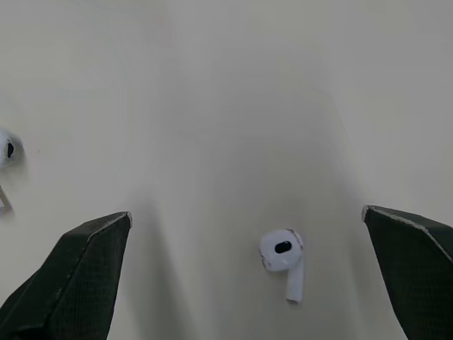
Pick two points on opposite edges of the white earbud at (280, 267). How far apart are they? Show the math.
Actual size ≈ 1.5 cm
Edges: (266, 268), (303, 266)
Size in pixels = √((303 - 266)² + (268 - 266)²) = 37 px
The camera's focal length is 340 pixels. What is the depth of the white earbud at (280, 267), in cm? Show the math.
Distance = focal length × actual size / size in pixels = 340 × 1.5 / 37 = 13.8 cm
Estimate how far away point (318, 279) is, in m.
0.13
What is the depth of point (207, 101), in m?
0.13
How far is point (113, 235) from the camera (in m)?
0.09
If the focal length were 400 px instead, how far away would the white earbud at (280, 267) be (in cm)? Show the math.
Distance = focal length × actual size / size in pixels = 400 × 1.5 / 37 = 16.2 cm
